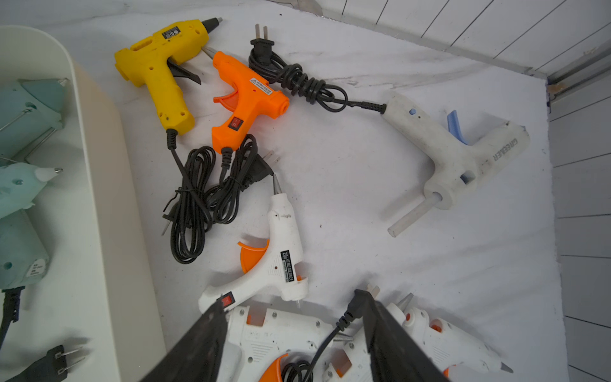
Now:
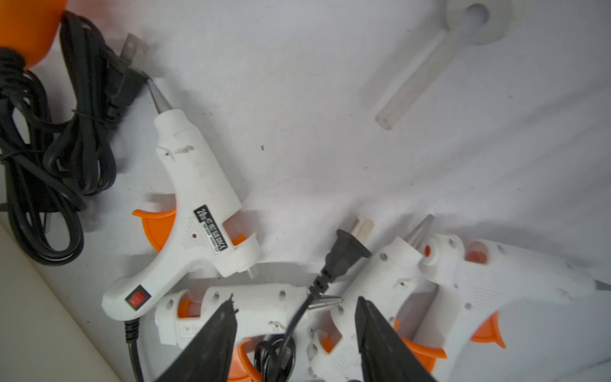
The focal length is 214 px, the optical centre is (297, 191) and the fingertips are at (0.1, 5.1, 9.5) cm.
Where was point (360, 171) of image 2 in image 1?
[372, 256]
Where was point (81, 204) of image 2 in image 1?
[209, 228]
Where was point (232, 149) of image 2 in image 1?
[304, 222]
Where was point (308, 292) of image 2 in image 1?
[335, 326]
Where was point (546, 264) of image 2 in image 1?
[474, 342]
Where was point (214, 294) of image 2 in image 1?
[273, 313]
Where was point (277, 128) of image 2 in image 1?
[331, 218]
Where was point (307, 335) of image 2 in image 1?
[321, 366]
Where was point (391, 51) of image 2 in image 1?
[397, 197]
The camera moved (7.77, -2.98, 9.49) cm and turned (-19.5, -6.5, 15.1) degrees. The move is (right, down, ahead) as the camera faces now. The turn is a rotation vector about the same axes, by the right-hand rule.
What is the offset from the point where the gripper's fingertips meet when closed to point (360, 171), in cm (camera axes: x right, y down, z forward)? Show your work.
Same point in image 1: (372, 256)
Lens distortion: small
Without the rotation = (372, 256) rotated by (19.5, 6.5, -15.1) degrees = (403, 158)
Shift in x = 403 − 360 = 43 px
Pixels from centre = 403 − 297 = 106 px
Depth = (focal length × move right − pixels from centre × move ahead) ÷ shift = (214 × 7.77 − 106 × 9.49) ÷ 43 = (1662.78 − 1005.94) ÷ 43 = 656.84 ÷ 43 = 15.3 cm
Right of the camera = (x − centre x) × depth ÷ focal length = (360 − 297) × 15.3 ÷ 214 = 4.5 cm
Down from the camera = (y − centre y) × depth ÷ focal length = (171 − 191) × 15.3 ÷ 214 = -1.4 cm
Offset = (right, down, depth) − fingertips = (4.5, -1.4, 15.3) − (0.1, 5.1, 9.5) = (4.4, -6.5, 5.8) cm
Is that point where the fingertips would close? no
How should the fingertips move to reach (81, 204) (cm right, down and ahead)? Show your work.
Same point in image 1: (209, 228)
Lens distortion: small
Without the rotation = (209, 228) rotated by (19.5, 6.5, -15.1) degrees = (240, 173)
Shift in x = 240 − 81 = 159 px
Pixels from centre = 240 − 297 = -57 px
Depth = (focal length × move right − pixels from centre × move ahead) ÷ shift = (214 × 7.77 − (-57) × 9.49) ÷ 159 = (1662.78 − (-540.93)) ÷ 159 = 2203.71 ÷ 159 = 13.9 cm
Right of the camera = (x − centre x) × depth ÷ focal length = (81 − 297) × 13.9 ÷ 214 = -14.0 cm
Down from the camera = (y − centre y) × depth ÷ focal length = (204 − 191) × 13.9 ÷ 214 = 0.8 cm
Offset = (right, down, depth) − fingertips = (-14.0, 0.8, 13.9) − (0.1, 5.1, 9.5) = (-14.1, -4.3, 4.4) cm
Is that point where the fingertips would close? no
